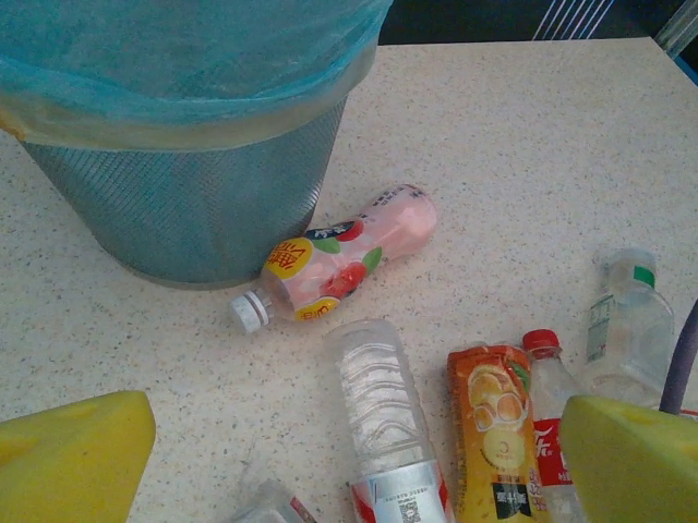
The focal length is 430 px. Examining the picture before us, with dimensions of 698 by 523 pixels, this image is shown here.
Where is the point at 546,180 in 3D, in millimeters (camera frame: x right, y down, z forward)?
(242, -99, 517)

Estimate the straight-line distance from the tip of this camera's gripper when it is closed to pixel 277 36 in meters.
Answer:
0.144

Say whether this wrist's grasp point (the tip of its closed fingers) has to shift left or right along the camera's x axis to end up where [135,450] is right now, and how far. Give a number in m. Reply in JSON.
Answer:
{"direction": "left", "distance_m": 0.046}

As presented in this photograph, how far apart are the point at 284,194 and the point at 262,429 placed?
18.0 cm

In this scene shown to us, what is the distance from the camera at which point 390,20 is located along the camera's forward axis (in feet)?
1.852

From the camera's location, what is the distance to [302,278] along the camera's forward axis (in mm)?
326

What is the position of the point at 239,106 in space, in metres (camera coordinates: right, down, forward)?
(-0.048, -0.069, 0.187)

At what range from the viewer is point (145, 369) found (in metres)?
0.333

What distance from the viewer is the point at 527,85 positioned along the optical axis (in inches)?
23.86

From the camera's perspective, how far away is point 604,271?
0.462 metres

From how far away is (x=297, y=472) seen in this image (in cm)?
31.5

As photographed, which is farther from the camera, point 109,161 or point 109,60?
point 109,161

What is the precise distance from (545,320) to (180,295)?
34.6cm

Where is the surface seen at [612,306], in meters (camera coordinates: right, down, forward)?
(0.240, 0.042, 0.384)

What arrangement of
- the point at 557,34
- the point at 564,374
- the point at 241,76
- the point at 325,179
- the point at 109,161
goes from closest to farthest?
the point at 241,76, the point at 109,161, the point at 564,374, the point at 325,179, the point at 557,34

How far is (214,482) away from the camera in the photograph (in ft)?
0.996

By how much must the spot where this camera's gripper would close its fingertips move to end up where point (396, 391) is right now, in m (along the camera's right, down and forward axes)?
(0.034, 0.063, 0.223)

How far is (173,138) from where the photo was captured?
0.197 metres

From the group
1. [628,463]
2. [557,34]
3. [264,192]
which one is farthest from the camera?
[557,34]

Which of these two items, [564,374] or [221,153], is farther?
[564,374]

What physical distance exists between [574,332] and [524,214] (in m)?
0.143

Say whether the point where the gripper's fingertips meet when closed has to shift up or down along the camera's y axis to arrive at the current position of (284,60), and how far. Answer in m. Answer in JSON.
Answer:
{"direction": "up", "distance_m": 0.118}

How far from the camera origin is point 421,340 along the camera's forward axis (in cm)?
38.5

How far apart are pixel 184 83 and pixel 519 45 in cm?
64.6

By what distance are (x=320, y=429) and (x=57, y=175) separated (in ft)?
0.826

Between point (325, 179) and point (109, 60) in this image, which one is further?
point (325, 179)

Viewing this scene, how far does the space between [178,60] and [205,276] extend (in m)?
0.221
